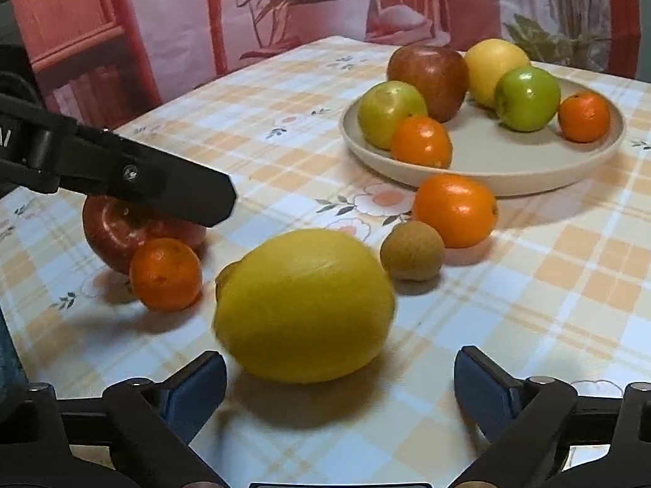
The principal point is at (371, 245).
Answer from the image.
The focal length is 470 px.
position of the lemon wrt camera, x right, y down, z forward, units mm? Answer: (-10, 16, 129)
